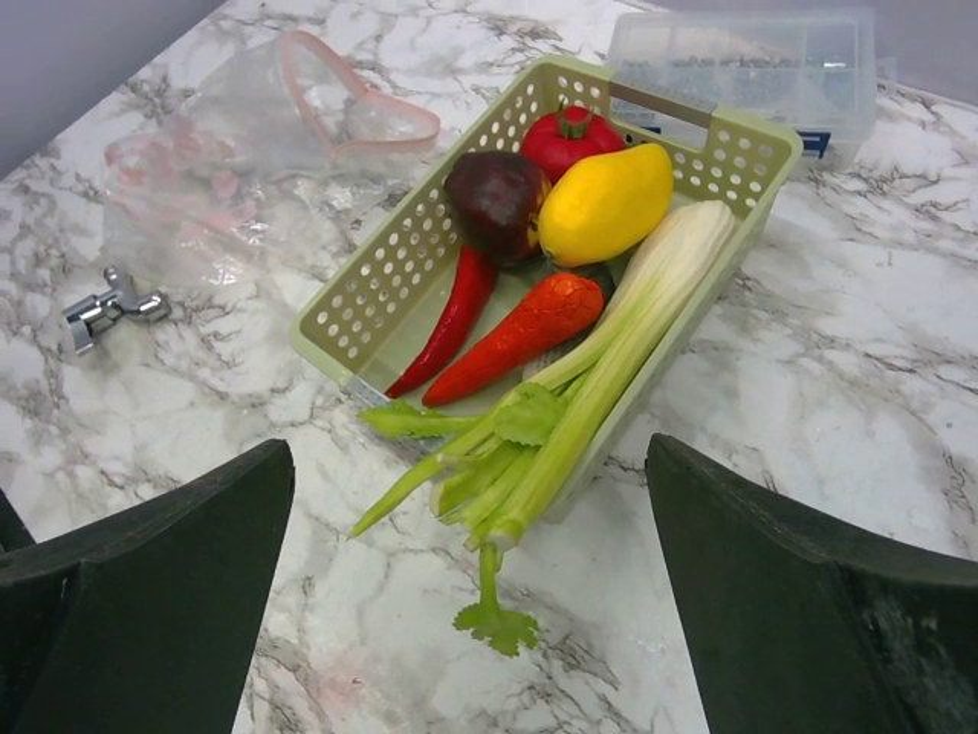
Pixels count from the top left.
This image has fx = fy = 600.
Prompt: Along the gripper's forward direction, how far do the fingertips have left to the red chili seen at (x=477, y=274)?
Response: Looking down the gripper's axis, the fingertips are behind the red chili seen at (x=477, y=274) by 25.8 cm.

